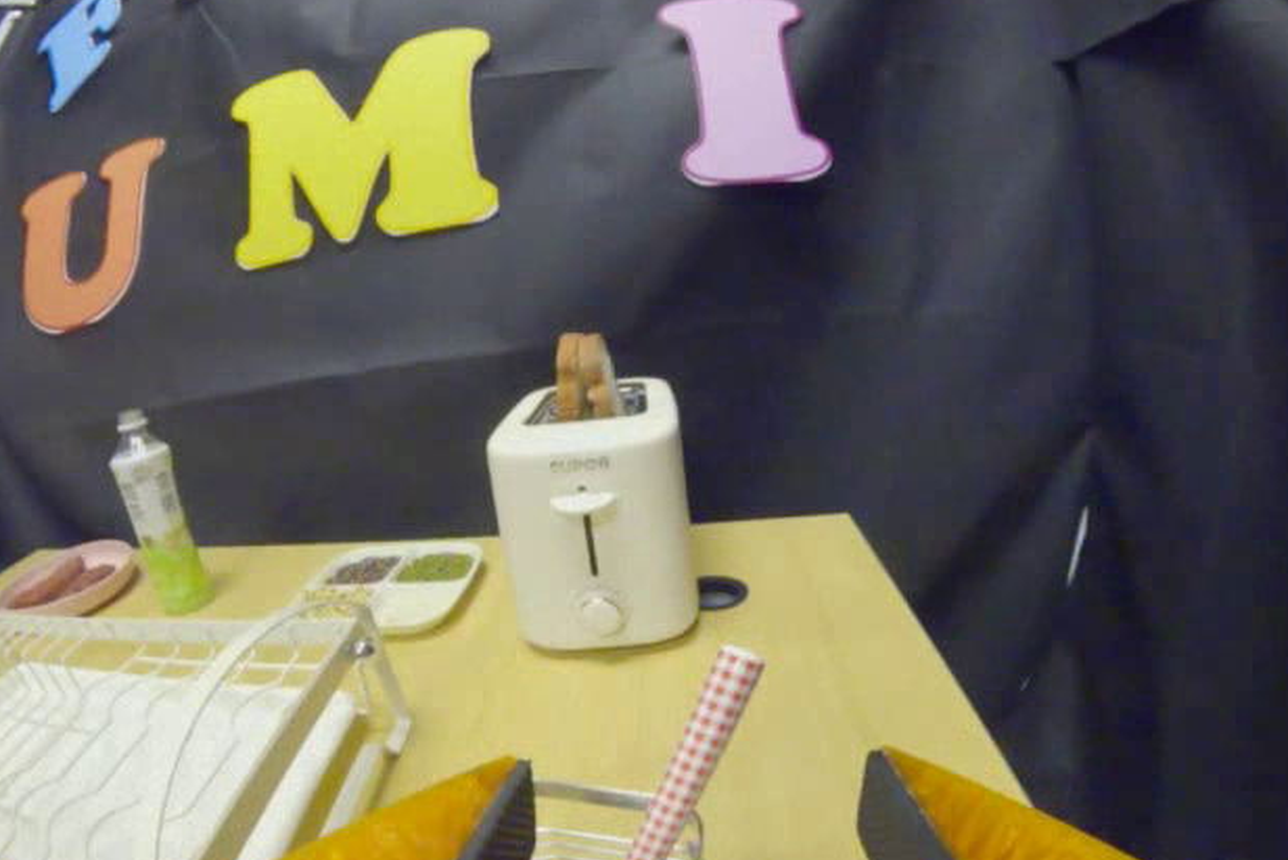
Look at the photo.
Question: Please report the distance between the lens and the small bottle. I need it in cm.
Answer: 42.4 cm.

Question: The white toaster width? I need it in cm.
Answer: 11.3 cm.

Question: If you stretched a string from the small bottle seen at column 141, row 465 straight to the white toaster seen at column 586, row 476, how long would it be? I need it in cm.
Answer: 42.0 cm.

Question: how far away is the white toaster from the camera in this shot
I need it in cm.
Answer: 37.7 cm.

